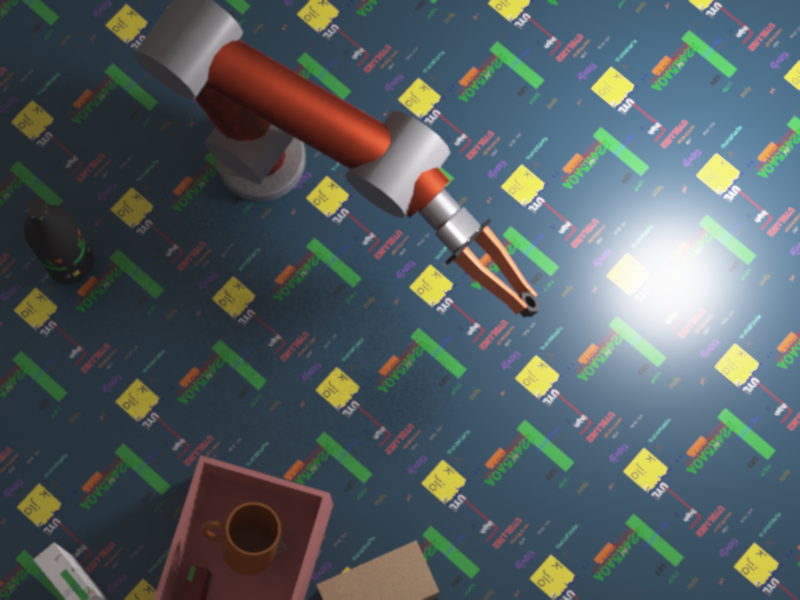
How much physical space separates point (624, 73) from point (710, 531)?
743mm

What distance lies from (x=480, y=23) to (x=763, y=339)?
679 mm

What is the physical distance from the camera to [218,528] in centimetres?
305.9

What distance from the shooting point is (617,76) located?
11.062 ft

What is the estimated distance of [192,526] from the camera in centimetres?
317.9

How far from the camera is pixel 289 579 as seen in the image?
3.18m

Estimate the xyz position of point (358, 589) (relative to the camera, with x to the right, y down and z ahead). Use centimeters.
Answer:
(-6.1, 42.8, 311.7)

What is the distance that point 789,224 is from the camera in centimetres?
331.2

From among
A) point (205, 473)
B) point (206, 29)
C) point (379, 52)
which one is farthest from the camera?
point (379, 52)

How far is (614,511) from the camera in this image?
320.7 centimetres

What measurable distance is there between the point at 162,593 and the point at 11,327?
0.51m

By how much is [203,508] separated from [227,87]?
2.170 feet

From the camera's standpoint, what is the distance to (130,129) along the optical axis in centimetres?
335.6

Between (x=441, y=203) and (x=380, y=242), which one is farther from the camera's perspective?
(x=380, y=242)

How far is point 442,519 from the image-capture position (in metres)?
3.21

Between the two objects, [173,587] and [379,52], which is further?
[379,52]

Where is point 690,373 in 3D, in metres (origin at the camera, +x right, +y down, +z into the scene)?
(0.449, 0.114, 3.257)

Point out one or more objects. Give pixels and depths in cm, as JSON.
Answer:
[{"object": "box", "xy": [385, 578], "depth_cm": 312.1}, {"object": "mug", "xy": [247, 537], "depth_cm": 315.2}]
